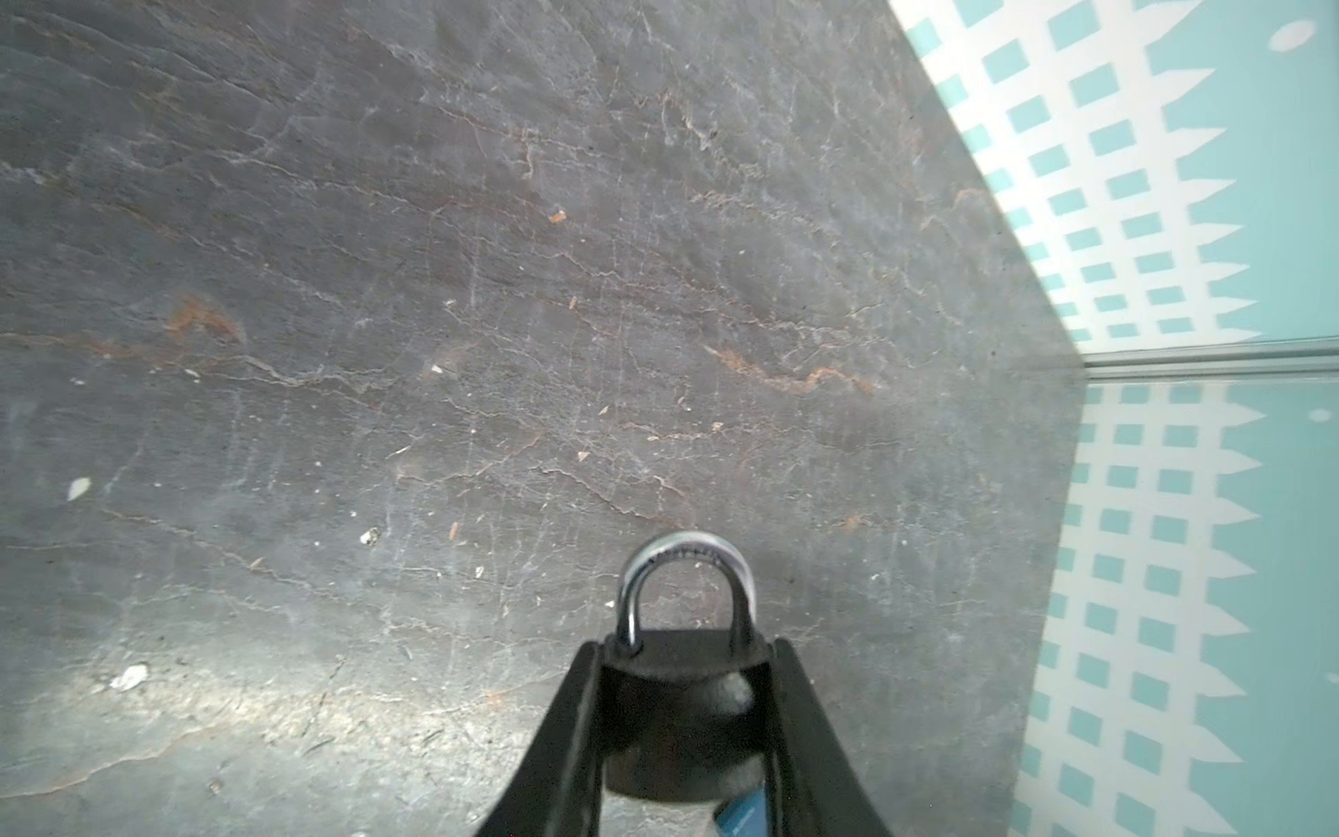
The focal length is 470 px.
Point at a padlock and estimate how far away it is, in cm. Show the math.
Position in the image: (685, 681)
Edge pixels: (603, 663), (767, 669)
Apparent size = sqrt((767 - 603)^2 + (669 - 663)^2) = 164 px
Real size: about 3.0 cm
Depth = focal length * real size / apparent size = 470 * 3.0 / 164 = 8.6 cm
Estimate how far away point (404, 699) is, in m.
0.195
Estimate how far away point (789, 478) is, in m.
0.325
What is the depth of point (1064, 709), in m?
0.569
